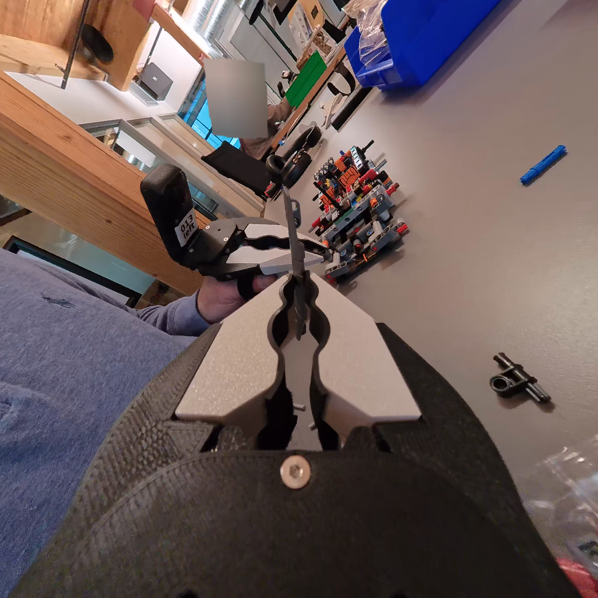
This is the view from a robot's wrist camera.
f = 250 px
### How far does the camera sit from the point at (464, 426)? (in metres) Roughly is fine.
It's about 0.06 metres away.

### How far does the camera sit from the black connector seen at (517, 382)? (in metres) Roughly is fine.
It's about 0.11 metres away.

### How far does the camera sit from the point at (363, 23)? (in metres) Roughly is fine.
It's about 0.39 metres away.

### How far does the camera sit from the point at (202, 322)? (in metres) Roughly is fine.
It's about 0.35 metres away.

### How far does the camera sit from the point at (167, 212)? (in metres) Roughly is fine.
It's about 0.24 metres away.

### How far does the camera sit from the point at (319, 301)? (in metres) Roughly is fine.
It's about 0.11 metres away.

